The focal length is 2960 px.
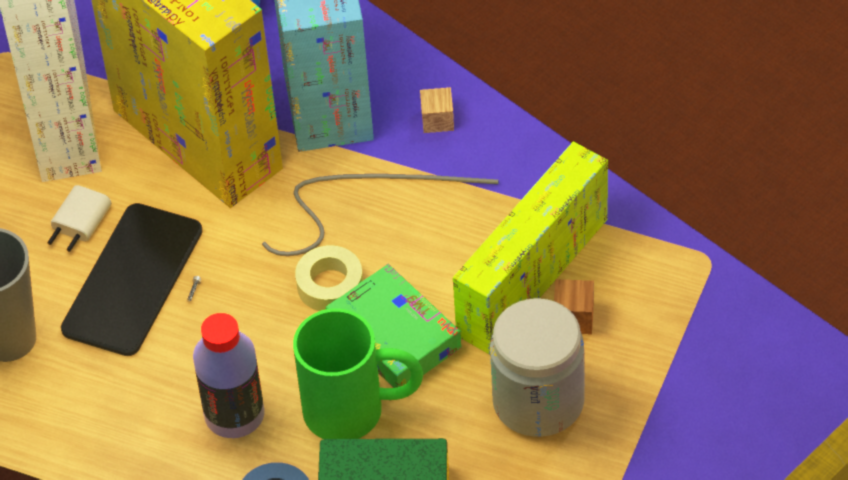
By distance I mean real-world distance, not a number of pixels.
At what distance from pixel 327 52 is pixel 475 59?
105.3cm

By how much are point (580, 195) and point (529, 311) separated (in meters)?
0.143

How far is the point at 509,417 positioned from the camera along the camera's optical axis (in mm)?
2416

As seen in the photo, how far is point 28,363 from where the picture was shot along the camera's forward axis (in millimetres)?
2498

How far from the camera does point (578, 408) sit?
242.3cm

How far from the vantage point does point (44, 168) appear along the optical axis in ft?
8.531

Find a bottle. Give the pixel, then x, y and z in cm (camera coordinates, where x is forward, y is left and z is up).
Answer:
(228, 378), at (237.5, 15.7, -11.1)

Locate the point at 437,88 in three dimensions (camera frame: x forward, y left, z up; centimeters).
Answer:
(262.5, -1.2, 13.4)

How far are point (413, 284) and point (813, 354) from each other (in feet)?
1.130

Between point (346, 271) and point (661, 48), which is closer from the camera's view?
point (346, 271)

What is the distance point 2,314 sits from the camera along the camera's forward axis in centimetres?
243.6

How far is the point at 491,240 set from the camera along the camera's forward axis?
2.448 m

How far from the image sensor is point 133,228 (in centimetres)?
256.9

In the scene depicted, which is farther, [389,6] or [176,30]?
[389,6]

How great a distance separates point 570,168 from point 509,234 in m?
0.086

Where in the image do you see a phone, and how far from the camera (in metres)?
(131, 279), 2.536 metres

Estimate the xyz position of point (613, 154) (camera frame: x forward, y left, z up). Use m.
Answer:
(3.467, -0.222, 0.100)

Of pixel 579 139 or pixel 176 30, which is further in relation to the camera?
pixel 579 139

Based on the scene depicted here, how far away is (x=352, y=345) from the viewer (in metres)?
2.430
